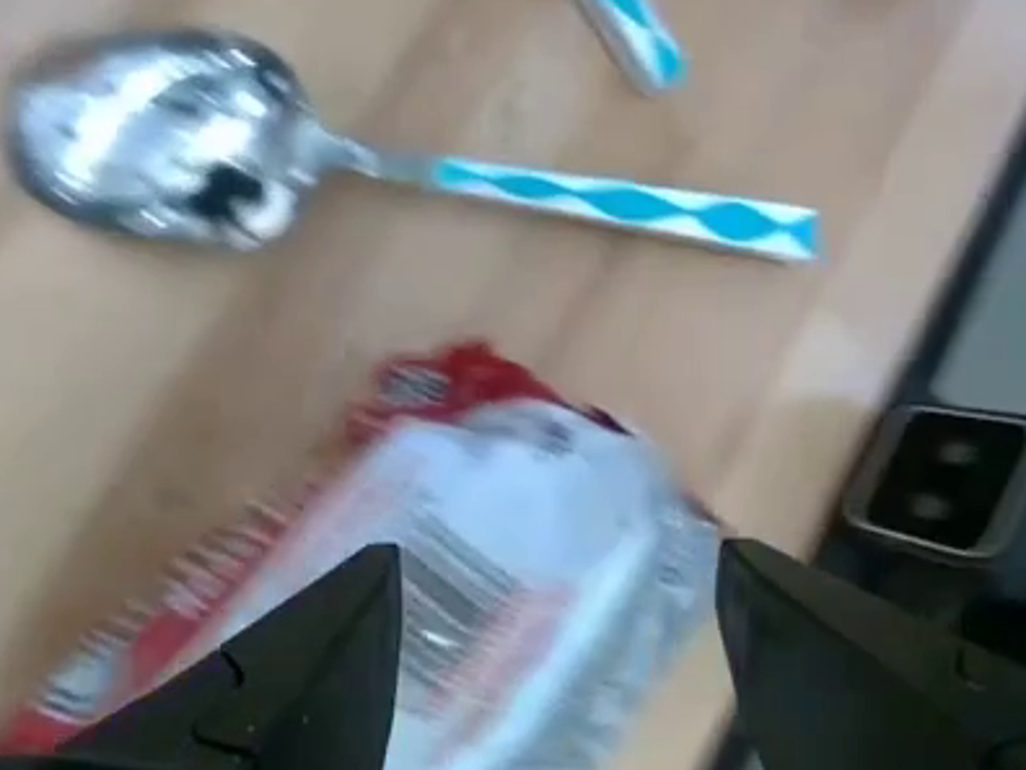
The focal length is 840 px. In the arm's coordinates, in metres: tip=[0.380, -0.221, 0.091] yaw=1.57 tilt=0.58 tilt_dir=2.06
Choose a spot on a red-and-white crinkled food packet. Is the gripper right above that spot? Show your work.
Red-and-white crinkled food packet: pixel (529, 504)
Where the gripper would land: (403, 509)
Offset right in the image ~ 0.024 m
Offset up in the image ~ 0.000 m
Image right, in the arm's axes = (cos(yaw), sin(yaw)) = (cos(1.57), sin(1.57)) = (0.001, 1.000)
Image up, in the arm's axes = (-sin(yaw), cos(yaw)) = (-1.000, 0.001)
Move = offset right * image right + offset up * image up = 0.024 * (0.001, 1.000) + 0.000 * (-1.000, 0.001) = (0.000, 0.024) m
New position = tip + move = (0.380, -0.221) + (0.000, 0.024) = (0.380, -0.197) m
Length of the move = sqrt(0.000**2 + 0.024**2) = 0.024 m
Lined up (within 0.02 m)? 0.024 >= 0.02, so no
